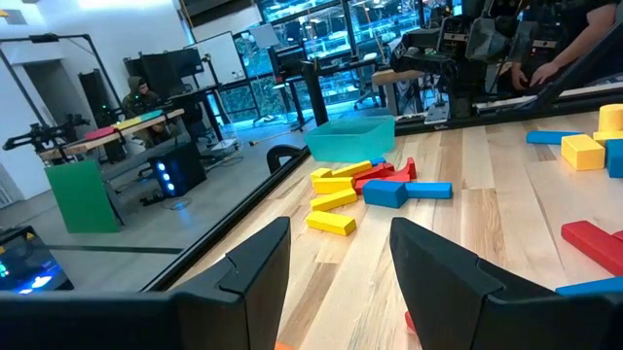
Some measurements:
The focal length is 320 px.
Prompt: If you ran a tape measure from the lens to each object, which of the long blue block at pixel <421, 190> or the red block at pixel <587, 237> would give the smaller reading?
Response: the red block

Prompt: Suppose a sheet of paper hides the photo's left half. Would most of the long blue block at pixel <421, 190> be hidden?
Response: no

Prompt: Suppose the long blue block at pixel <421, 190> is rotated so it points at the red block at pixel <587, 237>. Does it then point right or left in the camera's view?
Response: right

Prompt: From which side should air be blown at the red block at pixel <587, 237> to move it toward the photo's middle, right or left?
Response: right

